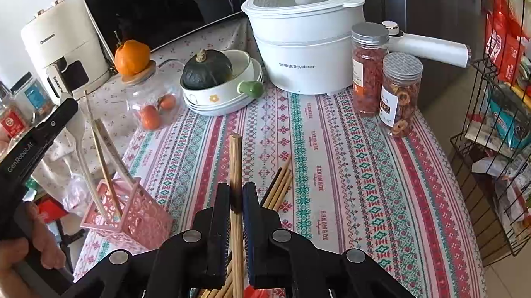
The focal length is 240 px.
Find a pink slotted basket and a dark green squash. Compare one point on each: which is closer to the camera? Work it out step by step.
Pink slotted basket: at (128, 213), depth ~ 23.5 cm
Dark green squash: at (207, 70), depth ~ 42.6 cm
Compare the depths: 23.5 < 42.6
Answer: pink slotted basket
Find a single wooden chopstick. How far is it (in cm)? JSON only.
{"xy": [236, 166], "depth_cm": 12.9}
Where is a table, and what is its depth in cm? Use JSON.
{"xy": [344, 166], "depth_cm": 30.6}
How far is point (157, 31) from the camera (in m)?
0.535
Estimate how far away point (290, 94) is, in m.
0.457
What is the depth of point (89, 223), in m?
0.231
